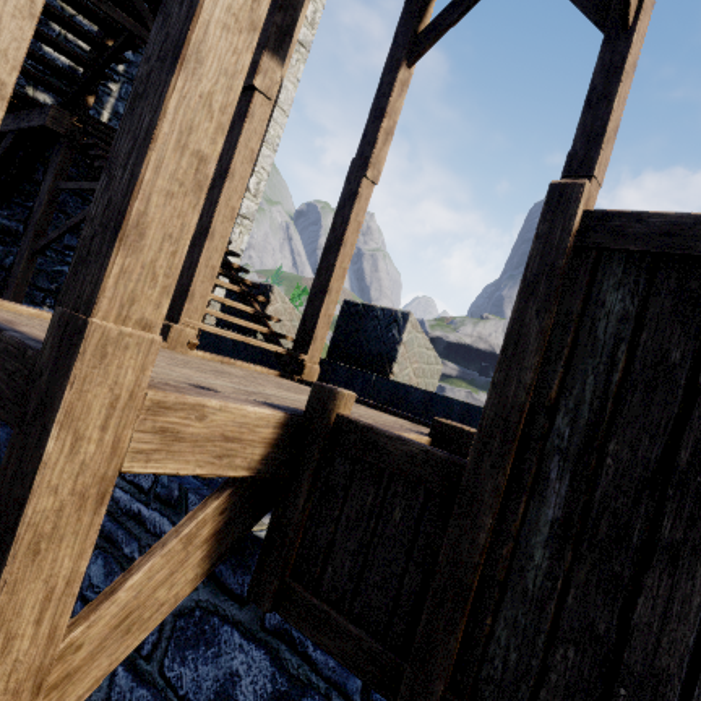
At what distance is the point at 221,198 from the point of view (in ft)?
17.7

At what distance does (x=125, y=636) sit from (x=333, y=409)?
4.19 feet

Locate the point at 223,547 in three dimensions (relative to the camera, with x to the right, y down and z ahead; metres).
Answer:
(-0.59, 0.93, 2.52)

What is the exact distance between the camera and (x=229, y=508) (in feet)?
8.21

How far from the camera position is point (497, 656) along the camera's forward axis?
1.86 meters

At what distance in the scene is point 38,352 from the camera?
7.08 ft

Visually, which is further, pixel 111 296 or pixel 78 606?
pixel 78 606

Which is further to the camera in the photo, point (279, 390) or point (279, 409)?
point (279, 390)

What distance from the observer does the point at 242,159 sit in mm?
5486

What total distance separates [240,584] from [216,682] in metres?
0.50

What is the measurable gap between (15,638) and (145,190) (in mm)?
1579

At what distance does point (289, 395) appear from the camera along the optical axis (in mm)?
4215

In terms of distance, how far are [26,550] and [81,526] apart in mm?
170

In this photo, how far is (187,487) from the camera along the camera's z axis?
3.41 meters

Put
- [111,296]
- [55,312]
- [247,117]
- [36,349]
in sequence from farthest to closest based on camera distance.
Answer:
[247,117] > [36,349] > [55,312] > [111,296]

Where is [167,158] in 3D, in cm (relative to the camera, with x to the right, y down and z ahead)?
(-64, -68, 189)

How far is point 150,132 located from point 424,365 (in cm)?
616

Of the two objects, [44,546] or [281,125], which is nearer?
[44,546]

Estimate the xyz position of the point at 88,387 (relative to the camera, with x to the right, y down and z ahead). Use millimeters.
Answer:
(-884, 124, 1850)

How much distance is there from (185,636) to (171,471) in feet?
4.70

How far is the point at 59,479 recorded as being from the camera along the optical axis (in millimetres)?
1845

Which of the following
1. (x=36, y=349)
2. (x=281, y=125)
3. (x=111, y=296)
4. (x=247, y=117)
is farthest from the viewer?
(x=281, y=125)

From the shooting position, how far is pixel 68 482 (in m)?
1.87
